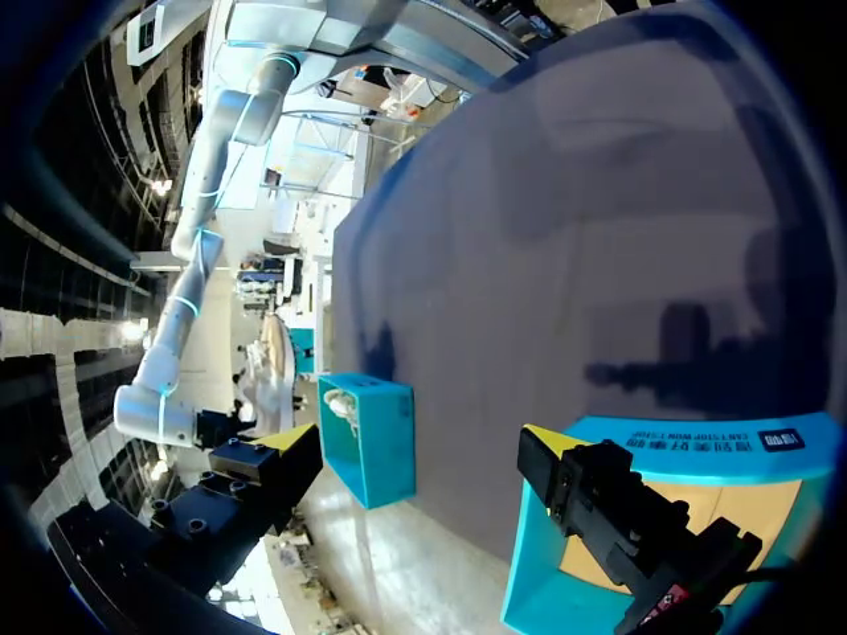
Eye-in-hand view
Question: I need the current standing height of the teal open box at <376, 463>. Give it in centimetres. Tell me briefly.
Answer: It stands 13.7 cm high.

